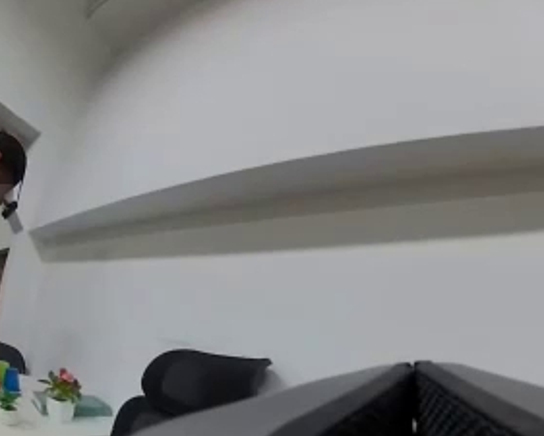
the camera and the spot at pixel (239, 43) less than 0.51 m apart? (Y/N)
N.

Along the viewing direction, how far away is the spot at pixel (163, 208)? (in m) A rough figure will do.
About 1.03 m.

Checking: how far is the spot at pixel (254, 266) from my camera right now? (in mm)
783 mm from the camera.

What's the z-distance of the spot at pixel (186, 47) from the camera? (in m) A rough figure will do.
Roughly 1.41 m.

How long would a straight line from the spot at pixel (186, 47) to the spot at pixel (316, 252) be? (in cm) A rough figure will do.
Best guess: 128 cm.

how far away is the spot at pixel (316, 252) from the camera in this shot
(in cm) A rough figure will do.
It's 69 cm away.

